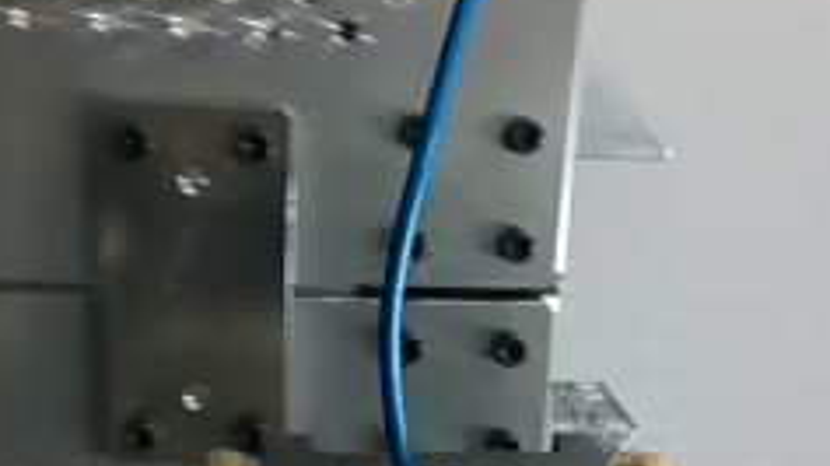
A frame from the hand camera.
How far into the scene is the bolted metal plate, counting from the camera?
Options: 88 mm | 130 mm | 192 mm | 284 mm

284 mm

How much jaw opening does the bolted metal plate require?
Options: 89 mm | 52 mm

52 mm

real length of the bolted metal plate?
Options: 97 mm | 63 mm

97 mm

